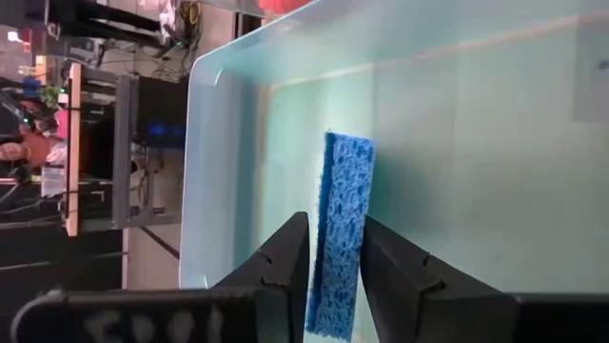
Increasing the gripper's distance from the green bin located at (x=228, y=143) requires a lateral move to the right.
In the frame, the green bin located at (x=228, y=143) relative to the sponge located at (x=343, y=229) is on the left.
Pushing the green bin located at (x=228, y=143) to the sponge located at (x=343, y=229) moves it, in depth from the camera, closer
